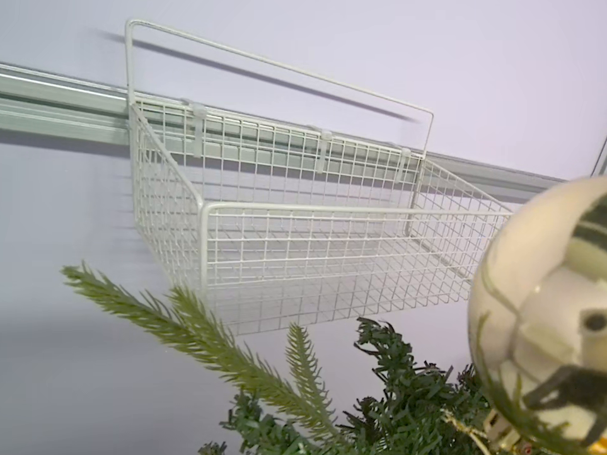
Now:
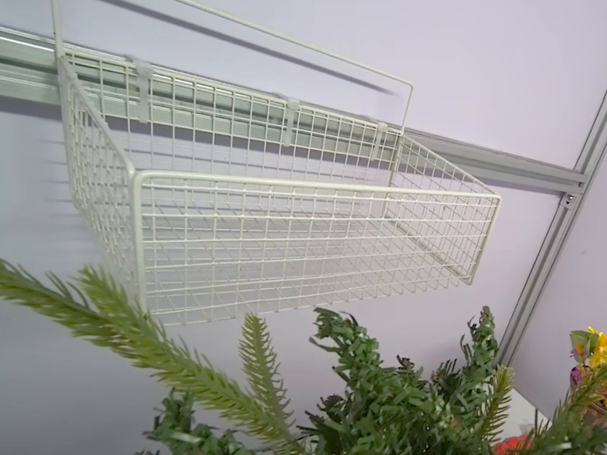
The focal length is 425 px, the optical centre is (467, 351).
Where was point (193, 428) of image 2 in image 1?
[261, 419]
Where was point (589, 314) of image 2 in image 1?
hidden
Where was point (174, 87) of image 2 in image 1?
[224, 126]
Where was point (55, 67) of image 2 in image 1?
[126, 113]
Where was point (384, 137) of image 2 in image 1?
[407, 161]
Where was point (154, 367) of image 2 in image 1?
[223, 370]
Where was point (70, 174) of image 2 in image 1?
[133, 205]
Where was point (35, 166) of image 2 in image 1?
[104, 198]
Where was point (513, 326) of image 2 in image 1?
hidden
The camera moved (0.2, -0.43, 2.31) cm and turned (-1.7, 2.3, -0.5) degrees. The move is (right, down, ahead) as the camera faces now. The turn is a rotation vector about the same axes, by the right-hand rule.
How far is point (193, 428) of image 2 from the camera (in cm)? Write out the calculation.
Same point in image 1: (261, 419)
Lens distortion: small
Without the rotation = (261, 419) rotated by (1.7, -2.3, 0.5) degrees = (240, 405)
Shift in x = 240 - 193 = 47 px
Pixels from centre = 240 - 467 = -227 px
Depth = (focal length * move right - pixels from centre * move ahead) / shift = (425 * 0.2 - (-227) * 2.31) / 47 = (85 - (-524.37)) / 47 = 609.37 / 47 = 13.0 cm
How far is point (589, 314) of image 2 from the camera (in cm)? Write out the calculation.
Same point in image 1: hidden, so can't triangulate
Depth ~ 80.6 cm
